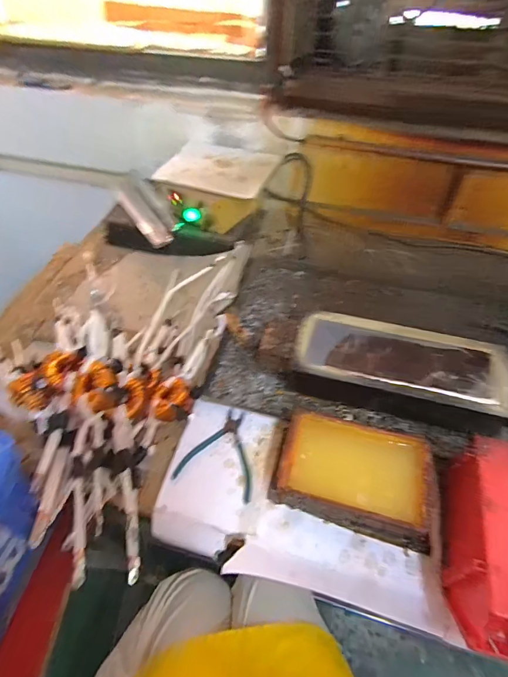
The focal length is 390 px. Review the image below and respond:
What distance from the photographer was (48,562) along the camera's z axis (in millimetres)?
595

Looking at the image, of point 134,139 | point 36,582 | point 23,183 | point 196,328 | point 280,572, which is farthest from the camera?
point 23,183

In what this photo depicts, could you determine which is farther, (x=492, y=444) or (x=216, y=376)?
(x=216, y=376)

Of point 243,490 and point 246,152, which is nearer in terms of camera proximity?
point 243,490

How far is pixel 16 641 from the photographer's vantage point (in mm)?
544

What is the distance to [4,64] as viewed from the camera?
1091 mm

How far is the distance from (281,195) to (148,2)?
0.570 meters

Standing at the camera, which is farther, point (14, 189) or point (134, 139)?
point (14, 189)

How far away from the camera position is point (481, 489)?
1.576ft

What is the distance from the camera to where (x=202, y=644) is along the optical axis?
1.750 ft

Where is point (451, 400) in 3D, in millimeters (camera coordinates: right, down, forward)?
(298, 93, 591)

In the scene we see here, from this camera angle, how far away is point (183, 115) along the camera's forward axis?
3.306 feet

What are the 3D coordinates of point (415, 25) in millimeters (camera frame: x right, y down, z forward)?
(337, -654, 820)

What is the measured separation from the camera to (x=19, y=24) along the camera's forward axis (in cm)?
97.6

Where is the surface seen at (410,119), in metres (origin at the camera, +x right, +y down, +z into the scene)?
(0.355, -0.496, 0.892)

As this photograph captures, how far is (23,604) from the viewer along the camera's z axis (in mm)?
566

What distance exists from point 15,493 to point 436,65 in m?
1.126

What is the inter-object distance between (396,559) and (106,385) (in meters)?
0.482

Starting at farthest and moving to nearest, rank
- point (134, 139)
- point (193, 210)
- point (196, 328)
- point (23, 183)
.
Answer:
point (23, 183) > point (134, 139) > point (193, 210) > point (196, 328)

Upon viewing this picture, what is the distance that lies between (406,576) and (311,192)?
860 mm

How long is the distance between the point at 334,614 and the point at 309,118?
1332 millimetres

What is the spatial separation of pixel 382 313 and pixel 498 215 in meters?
0.463

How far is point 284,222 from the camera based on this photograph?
1.033 m
